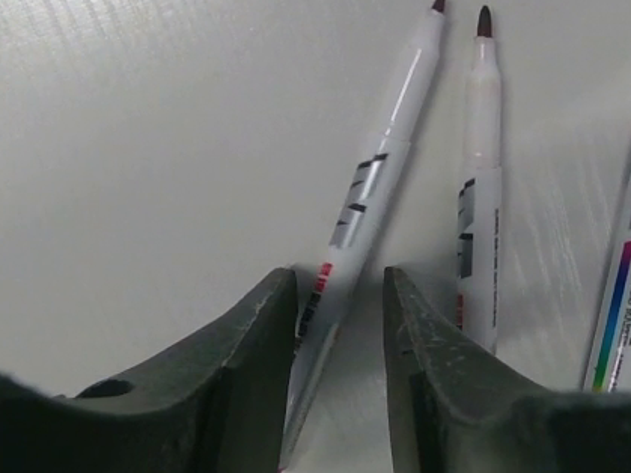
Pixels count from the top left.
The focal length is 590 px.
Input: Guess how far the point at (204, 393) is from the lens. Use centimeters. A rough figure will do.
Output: approx. 7 centimeters
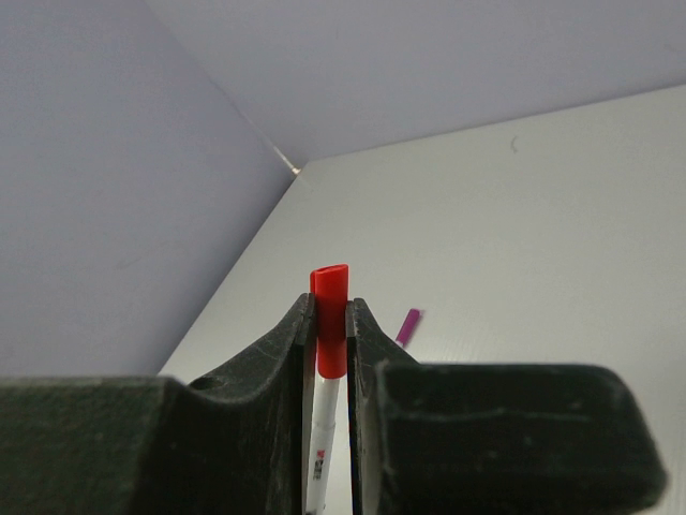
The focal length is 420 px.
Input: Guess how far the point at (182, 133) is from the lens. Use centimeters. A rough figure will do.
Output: approx. 79 centimeters
